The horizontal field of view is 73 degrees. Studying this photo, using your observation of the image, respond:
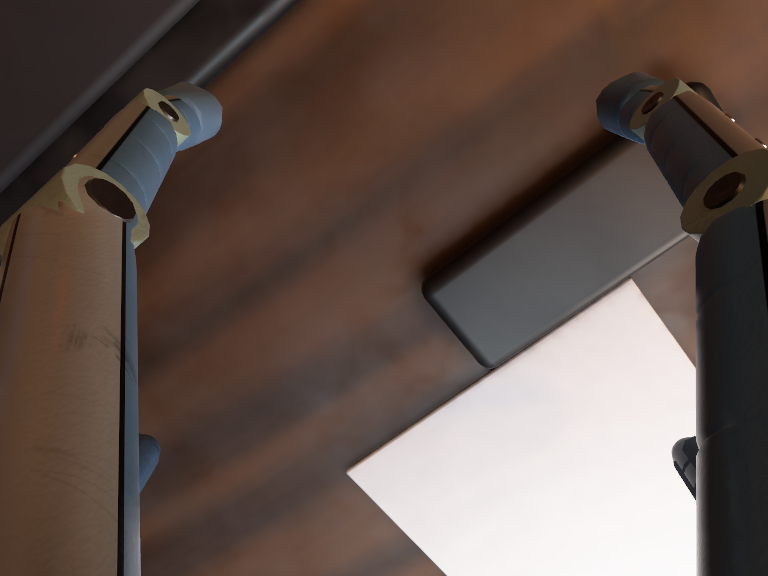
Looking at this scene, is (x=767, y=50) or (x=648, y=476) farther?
(x=648, y=476)

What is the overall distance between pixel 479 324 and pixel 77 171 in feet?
0.549

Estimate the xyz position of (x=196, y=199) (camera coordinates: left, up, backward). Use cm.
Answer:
(7.9, 3.7, -21.7)

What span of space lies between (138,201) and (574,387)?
20.6 cm

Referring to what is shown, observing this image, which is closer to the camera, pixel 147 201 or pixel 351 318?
pixel 147 201

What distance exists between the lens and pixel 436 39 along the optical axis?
19.4cm

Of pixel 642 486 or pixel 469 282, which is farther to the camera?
pixel 642 486

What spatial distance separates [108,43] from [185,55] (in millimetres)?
26

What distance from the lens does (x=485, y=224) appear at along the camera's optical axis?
21.5cm

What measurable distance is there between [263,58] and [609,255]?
0.155 m

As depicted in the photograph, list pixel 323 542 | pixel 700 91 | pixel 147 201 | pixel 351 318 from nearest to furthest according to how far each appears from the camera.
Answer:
pixel 147 201 < pixel 700 91 < pixel 351 318 < pixel 323 542

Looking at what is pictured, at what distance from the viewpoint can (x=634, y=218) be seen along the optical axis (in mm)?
197

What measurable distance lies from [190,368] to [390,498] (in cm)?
11.6

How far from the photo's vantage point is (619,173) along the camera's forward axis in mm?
192

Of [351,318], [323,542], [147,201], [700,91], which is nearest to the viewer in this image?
[147,201]

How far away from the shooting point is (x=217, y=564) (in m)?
0.278

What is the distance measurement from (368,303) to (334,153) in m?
0.066

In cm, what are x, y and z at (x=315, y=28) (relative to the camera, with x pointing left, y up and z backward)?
(2.6, 9.8, -19.5)

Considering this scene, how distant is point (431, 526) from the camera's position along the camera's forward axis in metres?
0.261

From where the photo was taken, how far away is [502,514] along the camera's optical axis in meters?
0.257

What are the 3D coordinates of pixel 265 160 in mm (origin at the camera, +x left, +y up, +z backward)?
(48, 52, -211)

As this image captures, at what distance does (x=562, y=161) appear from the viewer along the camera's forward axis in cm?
20.6

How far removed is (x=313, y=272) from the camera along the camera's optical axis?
225 millimetres
